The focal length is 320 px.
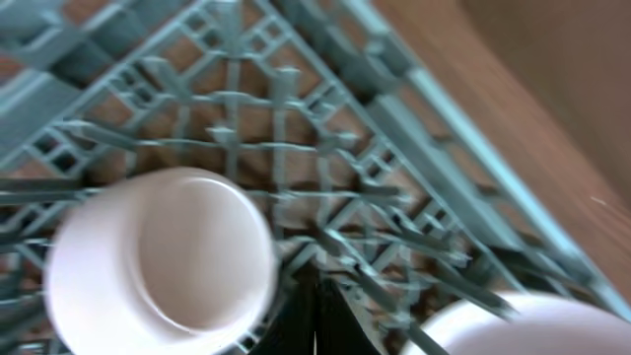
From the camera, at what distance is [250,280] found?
0.621 feet

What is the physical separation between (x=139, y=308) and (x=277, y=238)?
0.12m

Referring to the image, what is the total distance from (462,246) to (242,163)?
0.21 m

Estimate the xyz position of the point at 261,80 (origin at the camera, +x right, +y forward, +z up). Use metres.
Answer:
(-0.046, 0.268, 0.082)

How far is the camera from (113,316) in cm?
14.9

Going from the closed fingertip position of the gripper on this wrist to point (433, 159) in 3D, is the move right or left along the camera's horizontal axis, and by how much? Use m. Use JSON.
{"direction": "right", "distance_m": 0.091}

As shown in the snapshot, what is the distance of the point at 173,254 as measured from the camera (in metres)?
0.17

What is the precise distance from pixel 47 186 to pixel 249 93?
164 mm

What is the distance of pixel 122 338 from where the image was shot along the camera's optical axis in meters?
0.15

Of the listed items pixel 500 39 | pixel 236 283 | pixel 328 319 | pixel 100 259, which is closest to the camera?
pixel 328 319

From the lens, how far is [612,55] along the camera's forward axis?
262 millimetres

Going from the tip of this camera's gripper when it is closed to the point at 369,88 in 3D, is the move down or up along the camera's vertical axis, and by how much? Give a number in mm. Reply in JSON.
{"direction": "up", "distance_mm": 103}

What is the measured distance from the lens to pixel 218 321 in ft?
0.57

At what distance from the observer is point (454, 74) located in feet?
1.05

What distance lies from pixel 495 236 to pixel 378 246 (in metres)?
0.10

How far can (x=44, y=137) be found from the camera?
0.23 m

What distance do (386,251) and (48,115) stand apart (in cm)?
28.0

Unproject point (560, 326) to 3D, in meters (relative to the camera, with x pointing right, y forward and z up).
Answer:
(0.160, 0.208, -0.097)

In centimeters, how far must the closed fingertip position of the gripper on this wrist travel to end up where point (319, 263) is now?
17.9

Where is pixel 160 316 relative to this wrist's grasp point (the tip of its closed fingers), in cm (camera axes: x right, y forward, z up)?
(-7.5, 5.9, -3.3)

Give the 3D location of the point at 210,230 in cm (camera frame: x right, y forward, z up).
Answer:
(-6.1, 18.3, -2.9)

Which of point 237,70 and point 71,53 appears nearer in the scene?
point 71,53

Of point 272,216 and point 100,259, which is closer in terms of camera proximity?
point 100,259

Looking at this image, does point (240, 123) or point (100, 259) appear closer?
point (100, 259)

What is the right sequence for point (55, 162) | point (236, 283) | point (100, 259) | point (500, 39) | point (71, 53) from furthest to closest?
point (500, 39), point (55, 162), point (71, 53), point (236, 283), point (100, 259)

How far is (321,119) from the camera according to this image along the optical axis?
10.73 inches

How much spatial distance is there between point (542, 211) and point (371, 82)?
0.482 ft
